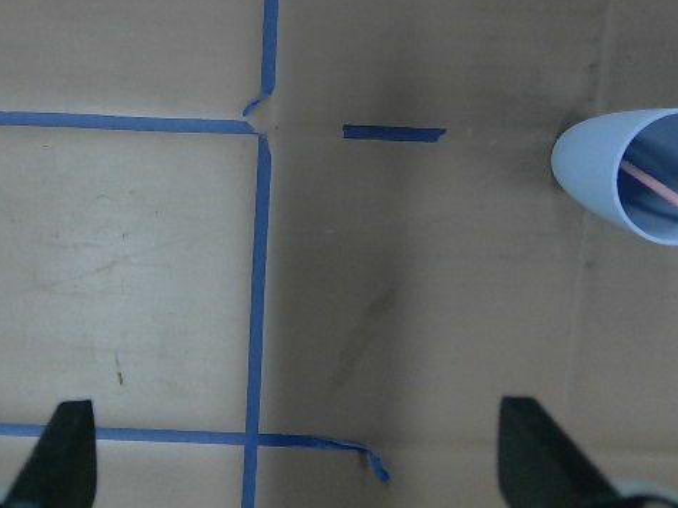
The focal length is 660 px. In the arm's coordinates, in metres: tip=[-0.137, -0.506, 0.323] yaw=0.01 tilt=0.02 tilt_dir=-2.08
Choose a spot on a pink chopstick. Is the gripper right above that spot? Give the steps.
Pink chopstick: pixel (655, 186)
Spot straight below the gripper: (270, 193)
Error right in the picture ≈ 0.253 m
Error up in the picture ≈ 0.010 m
Picture right, in the arm's axes = (cos(yaw), sin(yaw)) = (cos(0.01), sin(0.01)) = (1.000, 0.010)
Picture up, in the arm's axes = (-sin(yaw), cos(yaw)) = (-0.010, 1.000)
Move = error right * picture right + error up * picture up = 0.253 * (1.000, 0.010) + 0.010 * (-0.010, 1.000) = (0.253, 0.013) m
Goal = tip + move = (-0.137, -0.506) + (0.253, 0.013) = (0.116, -0.493) m
Distance to move = sqrt(0.253^2 + 0.013^2) = 0.253 m
Lined up (within 0.02 m)? 0.253 >= 0.02, so no
